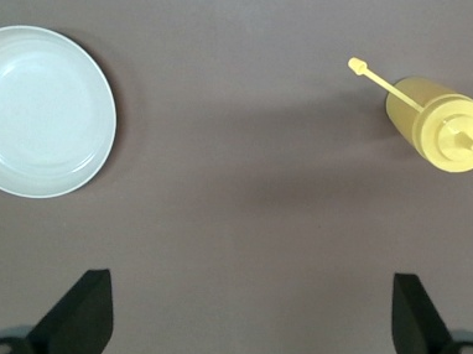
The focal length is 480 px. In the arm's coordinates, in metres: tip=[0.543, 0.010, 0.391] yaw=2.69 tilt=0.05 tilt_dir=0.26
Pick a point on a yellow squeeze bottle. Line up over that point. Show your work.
Yellow squeeze bottle: at (451, 130)
Going straight down, the gripper lands at: (287, 112)
Gap right in the picture ≈ 0.135 m
Gap up in the picture ≈ 0.010 m (measured in the arm's xy plane; from this camera angle, the point appears below the landing spot)
Picture right, in the arm's axes = (cos(yaw), sin(yaw)) = (cos(2.69), sin(2.69)) = (-0.900, 0.436)
Picture up, in the arm's axes = (-sin(yaw), cos(yaw)) = (-0.436, -0.900)
Move = gap right * picture right + gap up * picture up = 0.135 * (-0.900, 0.436) + 0.010 * (-0.436, -0.900) = (-0.126, 0.050) m
New position = tip + move = (0.543, 0.010) + (-0.126, 0.050) = (0.417, 0.060) m
Length of the move = sqrt((-0.126)^2 + 0.050^2) = 0.136 m
Lined up before moving (within 0.02 m)? 0.136 >= 0.02, so no
